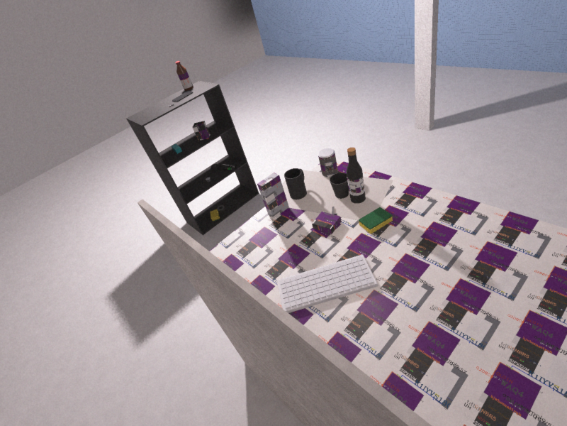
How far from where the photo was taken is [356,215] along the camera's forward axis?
1.296 metres

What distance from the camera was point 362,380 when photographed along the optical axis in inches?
20.45

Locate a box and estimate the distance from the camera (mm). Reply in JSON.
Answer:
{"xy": [273, 194], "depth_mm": 1350}

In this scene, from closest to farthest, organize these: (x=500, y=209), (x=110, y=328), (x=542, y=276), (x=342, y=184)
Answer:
(x=542, y=276) < (x=500, y=209) < (x=342, y=184) < (x=110, y=328)

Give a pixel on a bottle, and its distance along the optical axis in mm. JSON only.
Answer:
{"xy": [355, 178], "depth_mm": 1268}

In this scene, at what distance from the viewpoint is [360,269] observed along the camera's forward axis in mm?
1080

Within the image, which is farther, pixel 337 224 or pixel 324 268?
pixel 337 224

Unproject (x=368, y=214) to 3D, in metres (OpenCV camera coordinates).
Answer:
(0.311, 0.004, 1.246)

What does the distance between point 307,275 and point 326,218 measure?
262 millimetres

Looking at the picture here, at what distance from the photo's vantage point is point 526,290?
36.00 inches

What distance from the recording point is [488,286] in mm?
949

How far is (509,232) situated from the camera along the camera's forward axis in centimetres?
106.7

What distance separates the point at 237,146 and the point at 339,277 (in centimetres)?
183.1

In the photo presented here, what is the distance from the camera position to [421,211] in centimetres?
122.7

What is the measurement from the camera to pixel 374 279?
1.043m

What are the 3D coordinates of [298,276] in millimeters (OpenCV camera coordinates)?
(50, 210, 1120)

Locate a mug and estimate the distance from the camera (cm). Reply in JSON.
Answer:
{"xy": [295, 183], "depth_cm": 140.6}

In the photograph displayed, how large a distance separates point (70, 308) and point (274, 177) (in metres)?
2.032

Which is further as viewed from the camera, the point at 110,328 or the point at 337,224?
the point at 110,328

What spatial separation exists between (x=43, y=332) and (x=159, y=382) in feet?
3.576
